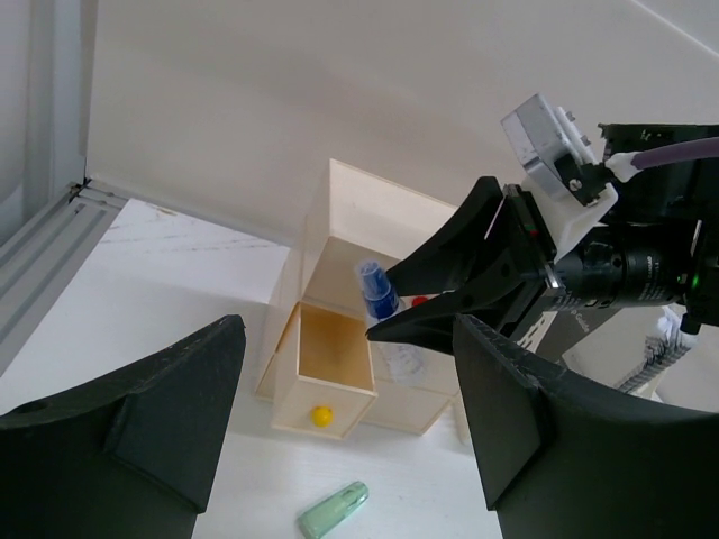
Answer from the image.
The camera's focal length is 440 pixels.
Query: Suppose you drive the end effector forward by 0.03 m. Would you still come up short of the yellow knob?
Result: Yes.
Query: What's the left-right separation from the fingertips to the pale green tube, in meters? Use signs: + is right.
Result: -0.039
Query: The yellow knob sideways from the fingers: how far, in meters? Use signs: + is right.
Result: -0.030
